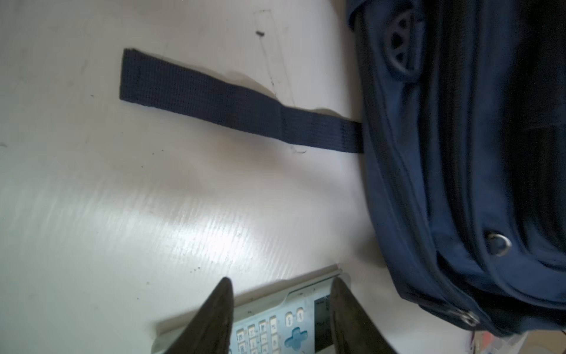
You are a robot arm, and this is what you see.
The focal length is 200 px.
Input: how far is the loose strap located at <214, 97> off the gripper line vertically in the hand cam
Output: up by 7.3 centimeters
Input: Please state the horizontal and vertical adjustment that aligns the gripper's axis with the calculator located at <276, 325>.
Output: left by 0.5 centimeters / down by 9.9 centimeters
Input: Left/right offset of the loose strap located at <214, 97> with respect to the end effector?
Output: left by 4.2 centimeters
Input: Advance the TCP 2 centimeters along its approach direction: would it remain short of the calculator located at <276, 325>?
Output: yes
